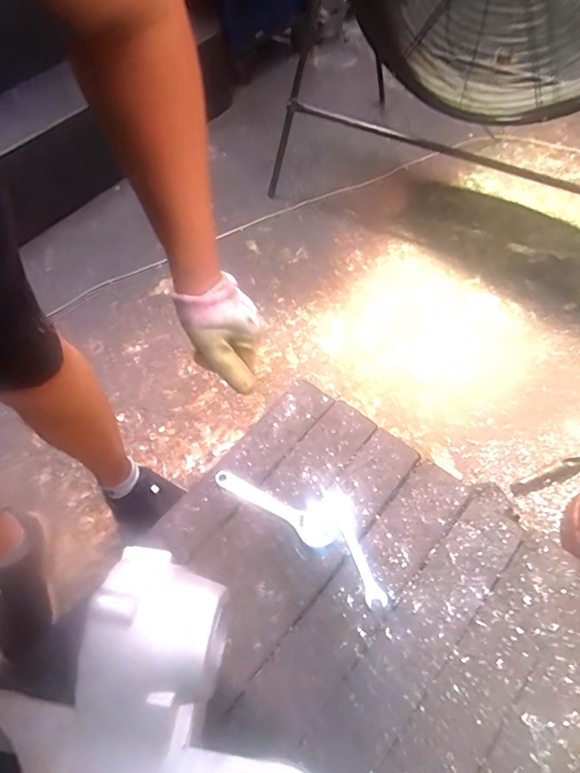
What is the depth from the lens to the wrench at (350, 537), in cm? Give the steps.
Edge pixels: (332, 489), (382, 609)
Physical span across the line of sight ≈ 18.2 cm
Apparent span = √((382 − 332)² + (609 − 489)²) = 130 px
Focal length ≈ 480 px
Depth = focal length × physical span ÷ apparent span = 480 × 18.2 ÷ 130 = 67.2 cm
